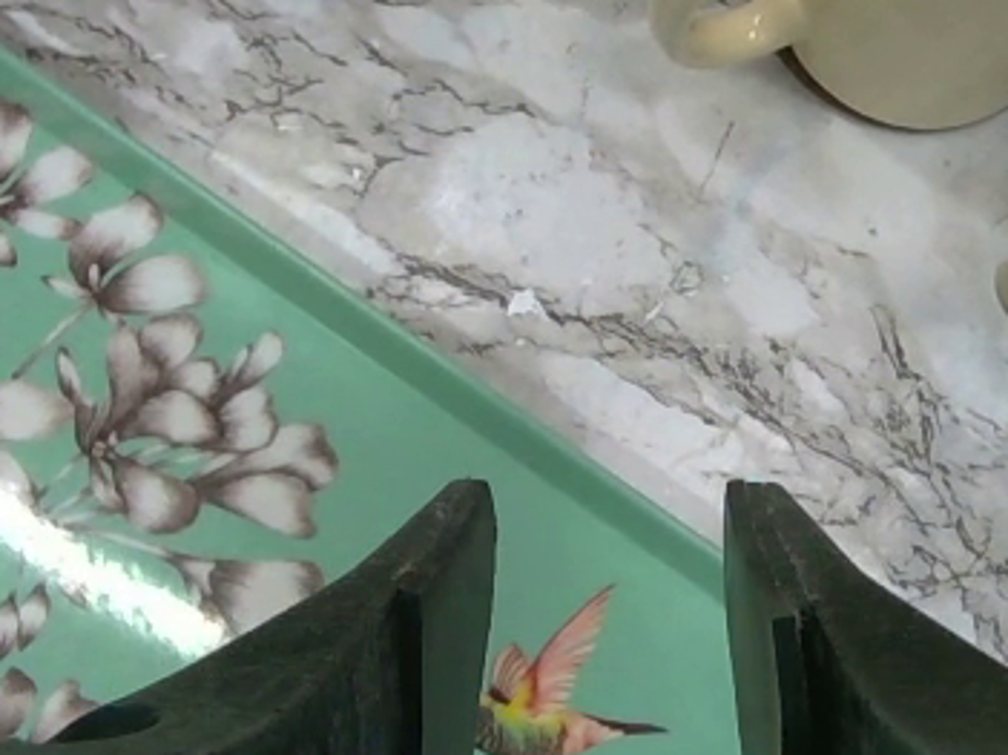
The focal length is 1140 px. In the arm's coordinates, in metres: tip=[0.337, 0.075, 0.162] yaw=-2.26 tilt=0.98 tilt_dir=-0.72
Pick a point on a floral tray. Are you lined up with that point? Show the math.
Floral tray: at (64, 426)
Where the gripper would land if lowered straight down: (603, 489)
Error right in the image: about -0.137 m
Error up in the image: about 0.017 m
Image right, in the arm's axes = (cos(yaw), sin(yaw)) = (cos(-2.26), sin(-2.26)) = (-0.636, -0.772)
Image up, in the arm's axes = (-sin(yaw), cos(yaw)) = (0.772, -0.636)
Move = error right * image right + error up * image up = -0.137 * (-0.636, -0.772) + 0.017 * (0.772, -0.636) = (0.100, 0.095) m
Goal = tip + move = (0.337, 0.075) + (0.100, 0.095) = (0.437, 0.170) m
Length of the move = sqrt(0.100^2 + 0.095^2) = 0.138 m
Lined up (within 0.02 m)? 0.138 >= 0.02, so no
